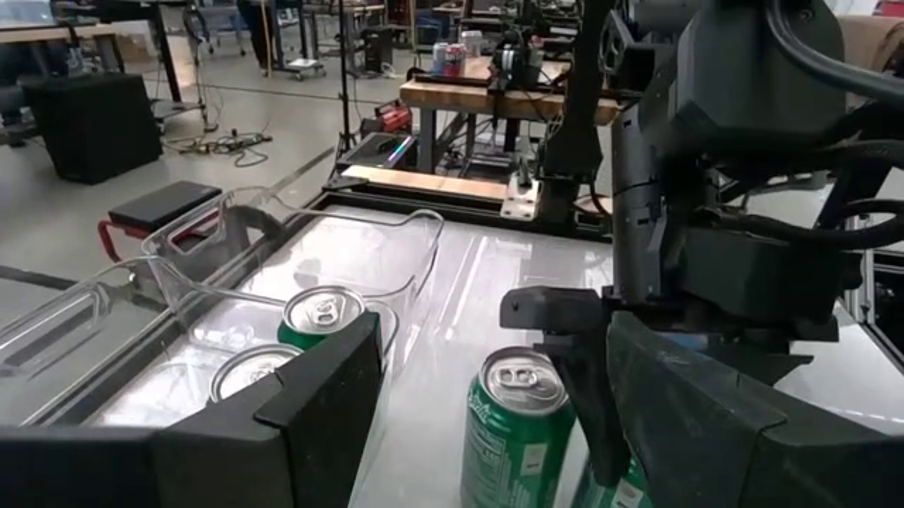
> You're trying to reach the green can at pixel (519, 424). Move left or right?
right
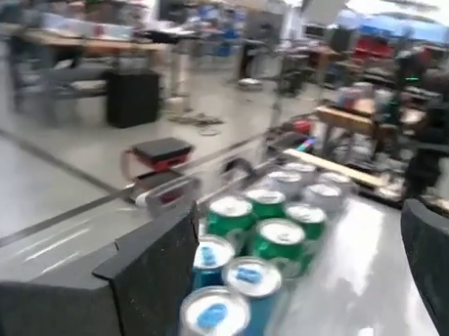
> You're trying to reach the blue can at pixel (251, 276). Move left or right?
left
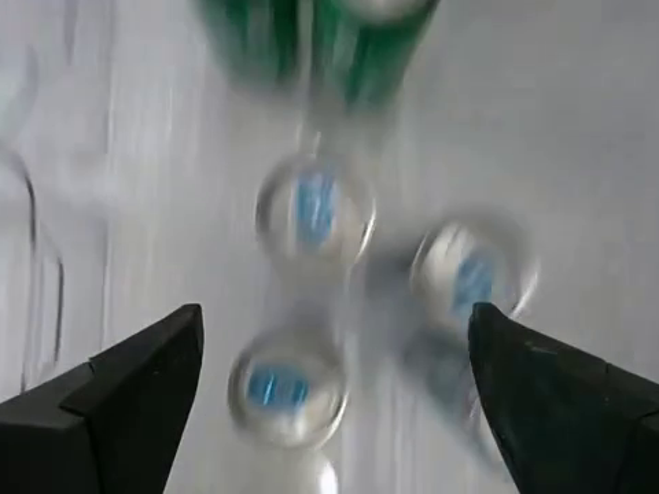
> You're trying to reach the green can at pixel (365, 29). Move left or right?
right
